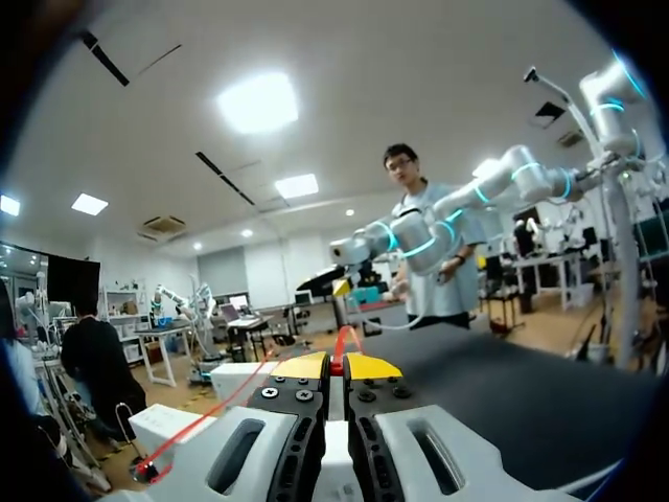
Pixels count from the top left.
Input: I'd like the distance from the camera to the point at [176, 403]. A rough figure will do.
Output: 1.5 m.
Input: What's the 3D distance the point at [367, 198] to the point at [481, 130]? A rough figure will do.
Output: 2.4 m.
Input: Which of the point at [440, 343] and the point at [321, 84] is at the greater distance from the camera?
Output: The point at [321, 84].
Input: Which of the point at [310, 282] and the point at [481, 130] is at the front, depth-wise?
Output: The point at [310, 282].
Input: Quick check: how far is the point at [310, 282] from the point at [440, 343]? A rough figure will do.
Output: 0.4 m.
